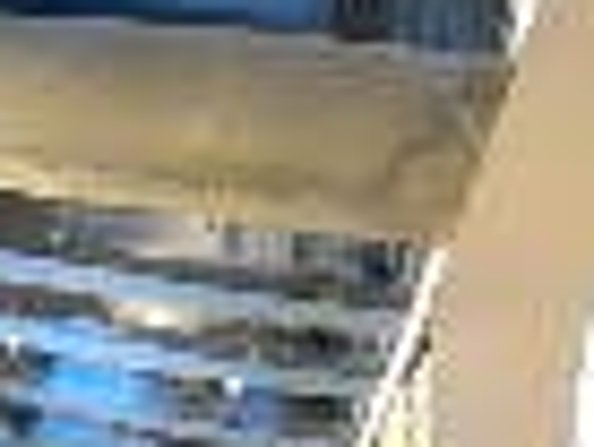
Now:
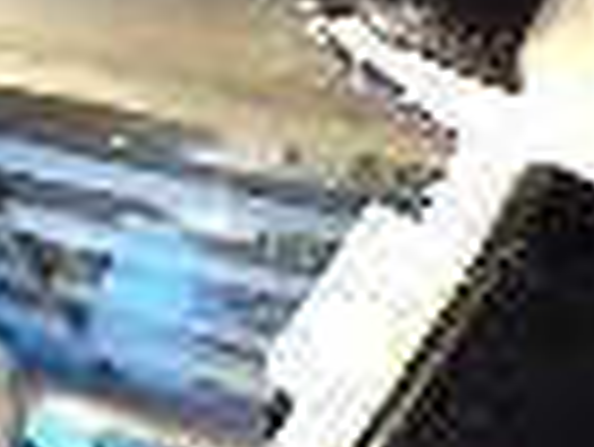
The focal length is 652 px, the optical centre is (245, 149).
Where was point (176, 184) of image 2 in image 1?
[115, 280]
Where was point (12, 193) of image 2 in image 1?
out of view
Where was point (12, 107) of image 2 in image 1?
out of view
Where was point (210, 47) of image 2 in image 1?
[136, 136]
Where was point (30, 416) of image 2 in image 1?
out of view
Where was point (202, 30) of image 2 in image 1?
[126, 118]
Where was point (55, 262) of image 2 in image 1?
out of view
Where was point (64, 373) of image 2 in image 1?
out of view
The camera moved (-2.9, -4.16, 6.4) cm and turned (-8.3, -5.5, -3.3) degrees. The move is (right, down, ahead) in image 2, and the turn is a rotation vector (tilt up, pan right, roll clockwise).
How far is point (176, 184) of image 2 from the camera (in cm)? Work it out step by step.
In image 1: (115, 280)
Lens distortion: small
Without the rotation = (115, 280) rotated by (8.3, 5.5, 3.3) degrees = (176, 177)
Shift in y = 177 − 184 = -7 px, too small to triangulate
Estimated depth ≈ 373.0 cm
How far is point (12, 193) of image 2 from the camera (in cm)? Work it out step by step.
In image 1: out of view, so can't triangulate
Estimated depth ≈ 430.4 cm
